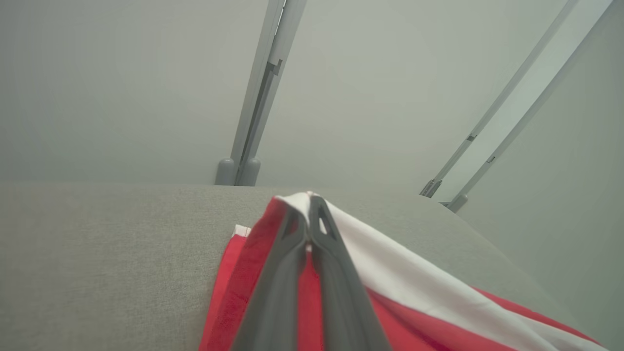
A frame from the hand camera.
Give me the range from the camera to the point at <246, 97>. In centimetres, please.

Approximately 53.4 cm.

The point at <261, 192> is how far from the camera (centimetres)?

Approximately 33.4 cm.

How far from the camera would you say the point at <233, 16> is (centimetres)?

Approximately 42.9 cm.

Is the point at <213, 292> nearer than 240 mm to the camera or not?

Yes.

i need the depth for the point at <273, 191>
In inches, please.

Approximately 13.8 in.

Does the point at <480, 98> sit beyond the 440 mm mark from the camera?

Yes.

